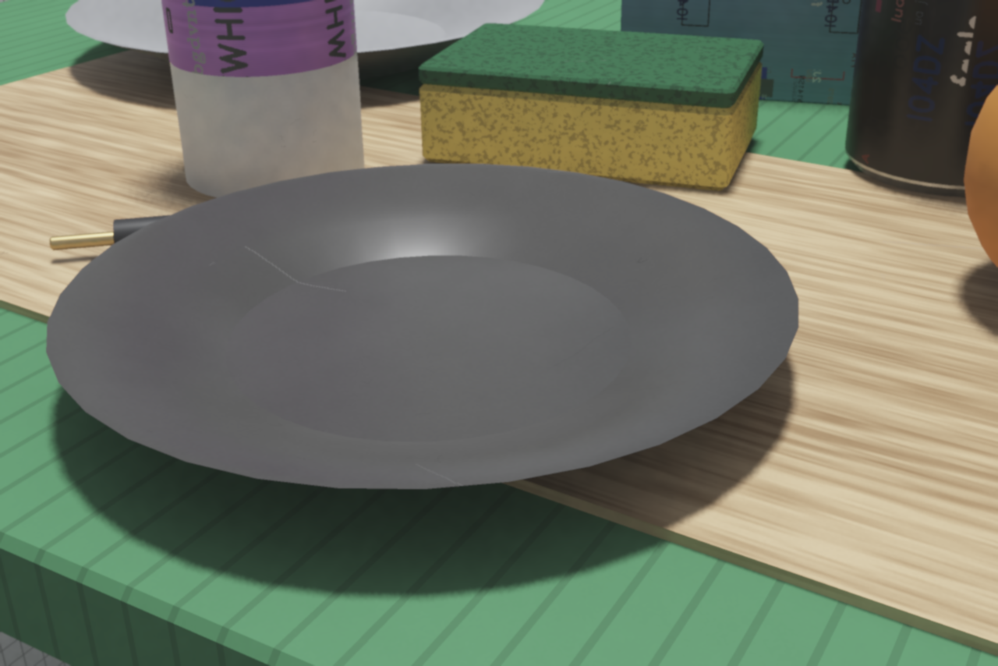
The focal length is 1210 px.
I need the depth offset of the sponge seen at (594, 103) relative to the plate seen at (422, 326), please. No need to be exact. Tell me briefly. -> by 0.09m
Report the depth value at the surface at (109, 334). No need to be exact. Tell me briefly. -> 0.27m.
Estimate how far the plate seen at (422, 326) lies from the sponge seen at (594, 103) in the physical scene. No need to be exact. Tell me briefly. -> Somewhere around 0.13m.
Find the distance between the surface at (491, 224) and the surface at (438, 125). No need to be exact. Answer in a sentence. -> I'd say 0.08m.
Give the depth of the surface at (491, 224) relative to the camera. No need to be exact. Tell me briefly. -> About 0.34m from the camera.
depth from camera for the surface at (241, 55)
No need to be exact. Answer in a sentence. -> I'd estimate 0.36m.
